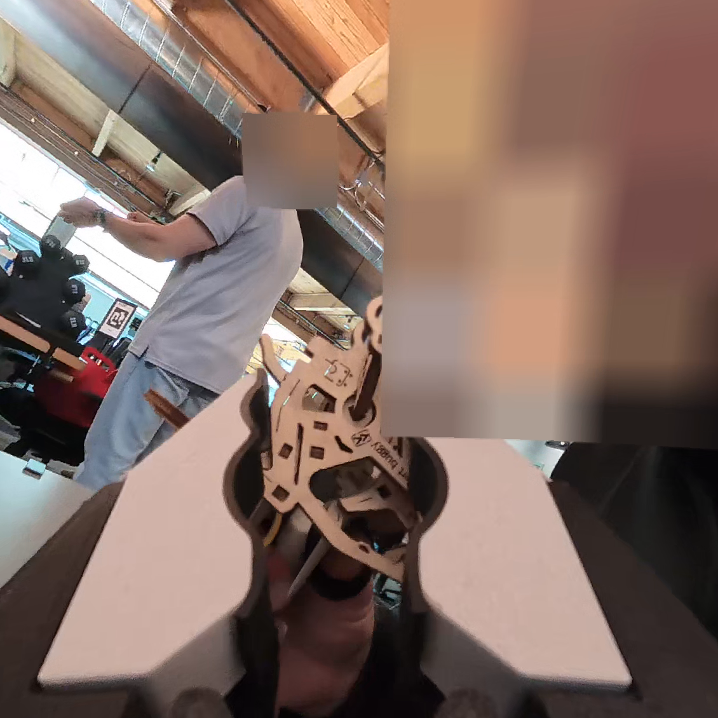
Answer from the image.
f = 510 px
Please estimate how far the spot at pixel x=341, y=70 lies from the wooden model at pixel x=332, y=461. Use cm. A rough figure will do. 438cm
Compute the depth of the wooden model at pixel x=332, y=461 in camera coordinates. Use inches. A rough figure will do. 5in
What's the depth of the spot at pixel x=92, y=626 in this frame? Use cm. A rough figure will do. 6cm
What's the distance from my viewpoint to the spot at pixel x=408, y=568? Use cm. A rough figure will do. 7cm
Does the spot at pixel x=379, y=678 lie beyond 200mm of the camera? Yes
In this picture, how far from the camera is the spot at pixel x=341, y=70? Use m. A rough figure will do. 4.01m
